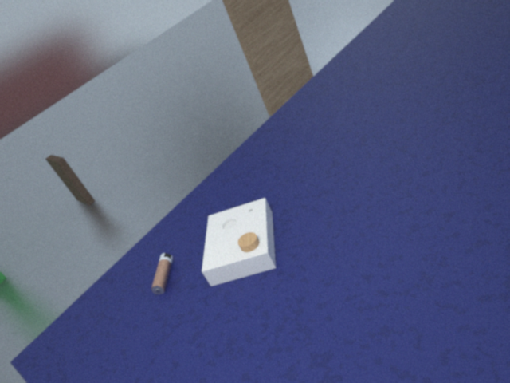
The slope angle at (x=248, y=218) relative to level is 0°.
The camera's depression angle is 33°.
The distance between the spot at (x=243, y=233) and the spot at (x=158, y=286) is 11 cm.
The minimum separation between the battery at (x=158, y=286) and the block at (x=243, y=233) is 5 cm.
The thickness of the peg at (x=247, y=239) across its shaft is 2 cm.
